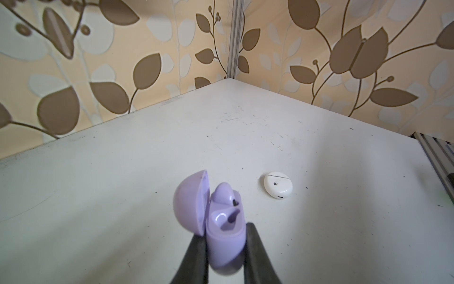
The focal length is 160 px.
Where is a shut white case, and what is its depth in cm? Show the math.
Position in the image: (278, 184)
Edge pixels: (263, 185), (292, 185)
Apparent size = 292 - 263 = 29 px
Real size ≈ 5.0 cm
Distance = focal length · real size / apparent size = 160 · 5.0 / 29 = 27.6 cm
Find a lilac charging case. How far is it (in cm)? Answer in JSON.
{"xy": [221, 251], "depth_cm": 7.3}
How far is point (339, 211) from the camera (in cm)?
26.6
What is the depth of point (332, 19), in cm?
53.2
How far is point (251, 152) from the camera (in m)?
0.360
